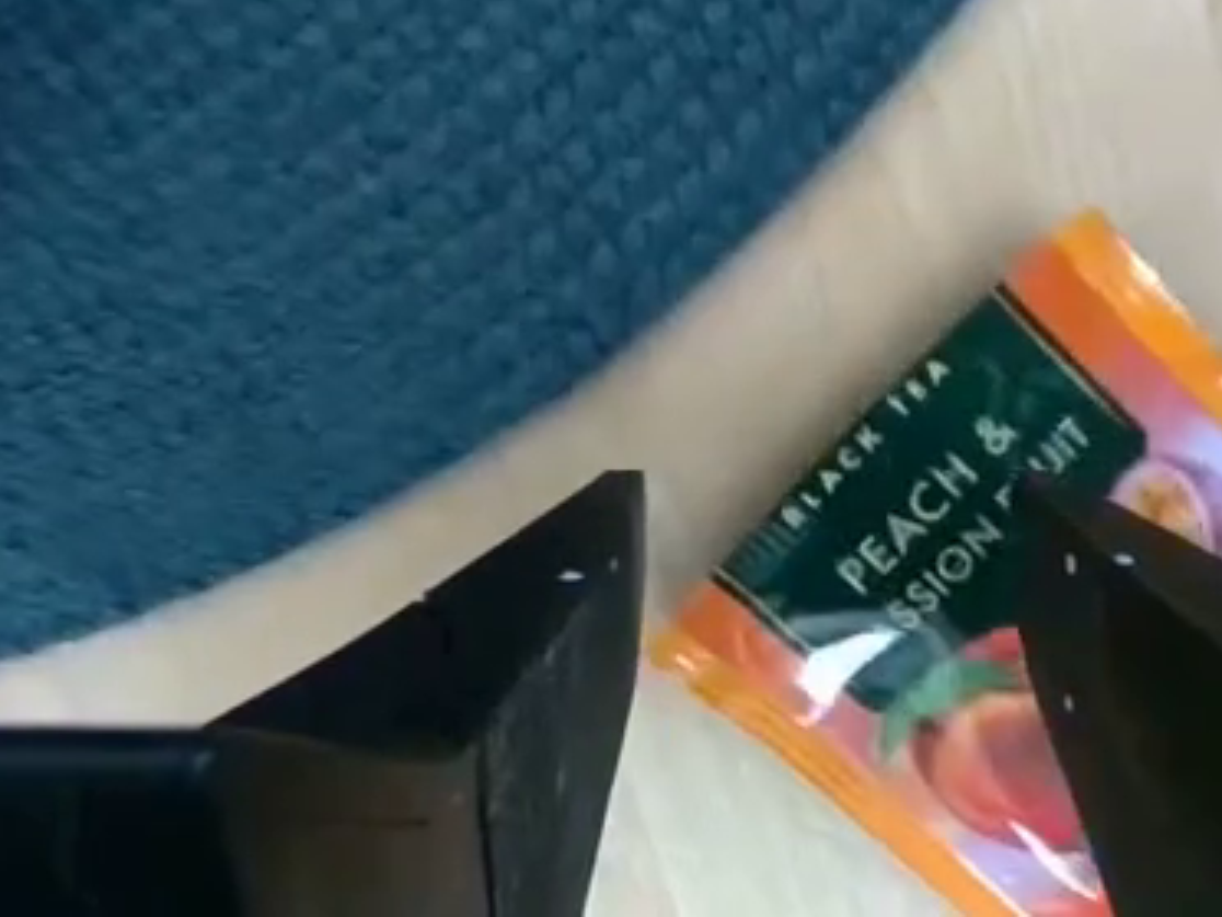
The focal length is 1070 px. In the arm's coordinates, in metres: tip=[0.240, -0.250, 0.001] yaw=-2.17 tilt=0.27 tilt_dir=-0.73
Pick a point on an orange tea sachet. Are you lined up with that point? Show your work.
Orange tea sachet: pixel (947, 514)
Going straight down, the gripper lands at: (832, 512)
Offset right in the image ~ 0.012 m
Offset up in the image ~ 0.000 m
Image right, in the arm's axes = (cos(yaw), sin(yaw)) = (cos(-2.17), sin(-2.17)) = (-0.564, -0.826)
Image up, in the arm's axes = (-sin(yaw), cos(yaw)) = (0.826, -0.564)
Move = offset right * image right + offset up * image up = 0.012 * (-0.564, -0.826) + 0.000 * (0.826, -0.564) = (-0.007, -0.010) m
Goal = tip + move = (0.240, -0.250) + (-0.007, -0.010) = (0.233, -0.260) m
Distance to move = sqrt((-0.007)**2 + (-0.010)**2) = 0.012 m
Lined up (within 0.02 m)? 0.012 < 0.02, so yes
